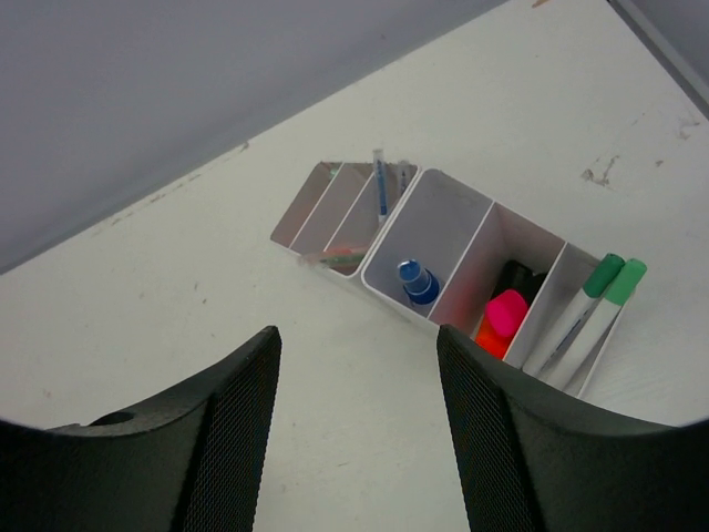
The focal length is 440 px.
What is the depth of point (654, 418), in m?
0.312
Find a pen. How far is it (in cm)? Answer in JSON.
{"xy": [609, 266], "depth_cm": 27.7}
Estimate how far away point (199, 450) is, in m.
0.077
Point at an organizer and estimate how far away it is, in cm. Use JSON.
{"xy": [444, 224], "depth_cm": 32.6}
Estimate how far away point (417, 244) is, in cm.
31.4
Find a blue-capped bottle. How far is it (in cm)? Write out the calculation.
Position in the image: (422, 287)
Edge pixels: (404, 290), (431, 273)
Apparent span = √((431 - 404)² + (290 - 273)²) = 32 px
Actual span ≈ 2.2 cm
Depth = focal length · actual span / apparent span = 440 · 2.2 / 32 = 30.3 cm
